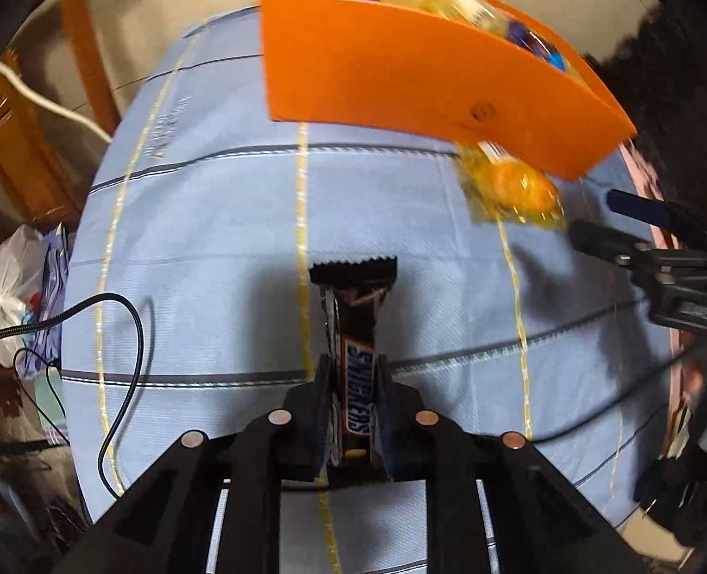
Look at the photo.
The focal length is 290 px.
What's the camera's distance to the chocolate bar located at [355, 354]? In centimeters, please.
about 9.3cm
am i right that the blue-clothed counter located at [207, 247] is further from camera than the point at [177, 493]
yes
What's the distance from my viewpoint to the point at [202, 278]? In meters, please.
about 0.167m
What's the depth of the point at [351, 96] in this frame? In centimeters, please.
about 18.2cm
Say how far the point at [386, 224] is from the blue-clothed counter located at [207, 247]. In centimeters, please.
about 12.4cm
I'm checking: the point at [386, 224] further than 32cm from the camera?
no
